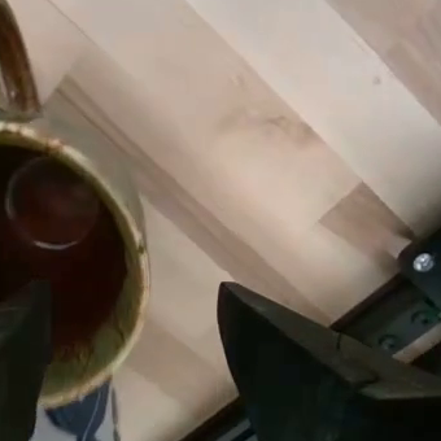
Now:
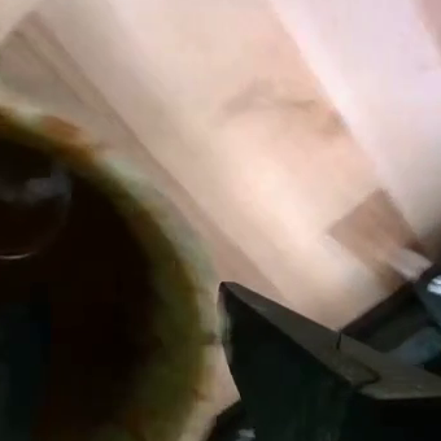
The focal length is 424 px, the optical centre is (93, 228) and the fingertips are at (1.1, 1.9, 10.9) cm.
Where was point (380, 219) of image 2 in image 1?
[366, 209]
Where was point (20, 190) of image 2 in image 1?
[64, 197]
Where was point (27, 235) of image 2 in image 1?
[71, 229]
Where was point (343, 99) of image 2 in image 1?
[308, 113]
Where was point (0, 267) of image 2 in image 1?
[53, 255]
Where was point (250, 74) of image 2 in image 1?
[229, 103]
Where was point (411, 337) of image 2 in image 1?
[407, 313]
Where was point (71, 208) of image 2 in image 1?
[98, 208]
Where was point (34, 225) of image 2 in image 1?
[76, 223]
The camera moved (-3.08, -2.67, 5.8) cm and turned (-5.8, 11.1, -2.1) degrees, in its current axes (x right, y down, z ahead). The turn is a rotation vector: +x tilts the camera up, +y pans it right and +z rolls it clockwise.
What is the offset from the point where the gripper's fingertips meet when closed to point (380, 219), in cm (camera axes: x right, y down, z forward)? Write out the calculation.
In image 1: (366, 209)
Lens distortion: small
Without the rotation = (366, 209) rotated by (5.8, -11.1, 2.1) degrees = (264, 177)
Disparity in x = 264 - 380 = -116 px
Pixels from centre = 264 - 93 = 171 px
Depth = (focal length * move right - pixels from centre * move ahead) / disparity = (424 * (-3.08) - 171 * 5.8) / (-116) = (-1305.92 - 991.8) / (-116) = -2297.72 / (-116) = 19.8 cm
Right of the camera: about 13.6 cm
Down from the camera: about -0.4 cm
From the fingertips = (right, down, depth) - fingertips = (13.6, -0.4, 19.8) - (1.1, 1.9, 10.9) = (12.5, -2.3, 8.9) cm
Would closing now pinch that exact spot? no
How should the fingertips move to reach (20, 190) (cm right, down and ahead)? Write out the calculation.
In image 1: (64, 197)
Lens distortion: small
Without the rotation = (64, 197) rotated by (5.8, -11.1, 2.1) degrees = (-20, 149)
Disparity in y = 149 - 190 = -41 px
Pixels from centre = 149 - 228 = -79 px
Depth = (focal length * move down - pixels from centre * move ahead) / disparity = (424 * (-2.67) - (-79) * 5.8) / (-41) = (-1132.08 - (-458.2)) / (-41) = -673.88 / (-41) = 16.4 cm
Right of the camera = (x - centre x) * depth / focal length = (20 - 93) * 16.4 / 424 = -2.8 cm
Down from the camera = (y - centre y) * depth / focal length = (190 - 228) * 16.4 / 424 = -1.5 cm
From the fingertips = (right, down, depth) - fingertips = (-2.8, -1.5, 16.4) - (1.1, 1.9, 10.9) = (-3.9, -3.4, 5.5) cm
Would closing now pinch that exact spot? no
